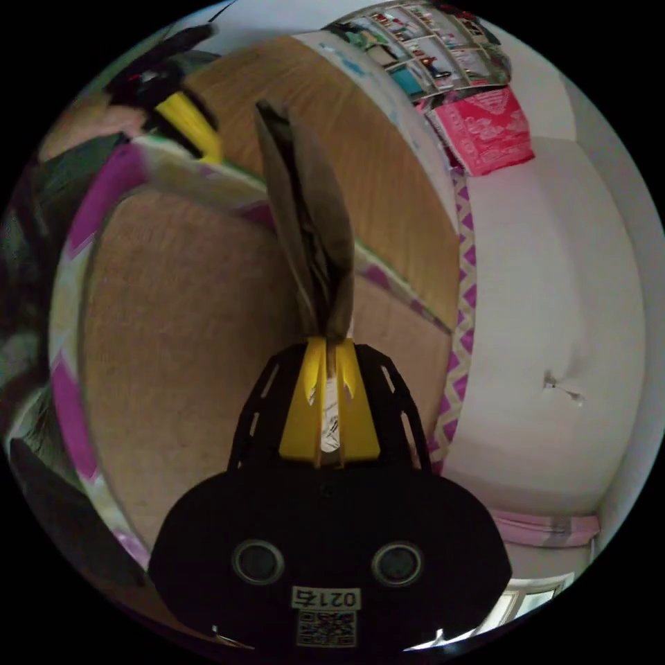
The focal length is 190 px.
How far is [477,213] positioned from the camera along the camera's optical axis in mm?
1357

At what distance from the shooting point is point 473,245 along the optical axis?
54.70 inches

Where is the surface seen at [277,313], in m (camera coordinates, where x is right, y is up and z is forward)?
(-0.099, 0.041, 0.328)

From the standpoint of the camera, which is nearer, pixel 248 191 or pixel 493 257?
pixel 248 191

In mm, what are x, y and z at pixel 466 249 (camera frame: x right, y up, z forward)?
(1205, 800, 1428)

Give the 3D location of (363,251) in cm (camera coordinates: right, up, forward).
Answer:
(7.5, 22.1, 47.0)

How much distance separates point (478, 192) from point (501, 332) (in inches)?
57.54

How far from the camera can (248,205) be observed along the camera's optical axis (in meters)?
0.25

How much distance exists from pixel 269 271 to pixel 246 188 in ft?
0.47

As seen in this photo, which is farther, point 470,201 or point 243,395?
point 470,201

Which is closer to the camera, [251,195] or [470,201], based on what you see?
[251,195]

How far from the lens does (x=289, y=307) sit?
342 millimetres

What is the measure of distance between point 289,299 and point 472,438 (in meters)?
1.62

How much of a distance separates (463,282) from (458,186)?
45.47 inches

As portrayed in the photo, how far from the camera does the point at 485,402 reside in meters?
1.15

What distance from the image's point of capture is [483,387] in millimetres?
1195

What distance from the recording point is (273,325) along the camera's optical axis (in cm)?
32.5

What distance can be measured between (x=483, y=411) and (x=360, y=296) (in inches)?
55.41

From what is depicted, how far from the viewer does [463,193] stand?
4.701 ft

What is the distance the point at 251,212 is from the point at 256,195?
0.095ft

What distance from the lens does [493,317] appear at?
1251 mm
